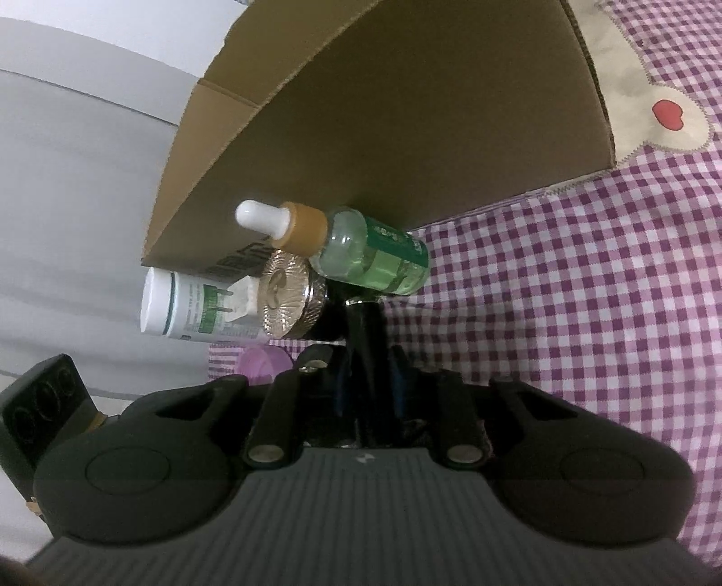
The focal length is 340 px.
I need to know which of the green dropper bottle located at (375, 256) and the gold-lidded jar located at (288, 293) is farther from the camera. It would be the gold-lidded jar.
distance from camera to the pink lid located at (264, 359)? Roughly 263 mm from the viewpoint.
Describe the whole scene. A purple and white checked cloth covers the surface, with a large brown cardboard box at the top. Next to the box are a green dropper bottle, a white-capped container, a jar with a shiny gold lid and some darker items. A black gripper fills the bottom of the view, and a pale grey surface is on the left.
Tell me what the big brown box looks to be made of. It looks to be made of cardboard.
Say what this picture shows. A black gripper reaches toward a cluster of small bottles and containers beside a brown box on a checked cloth.
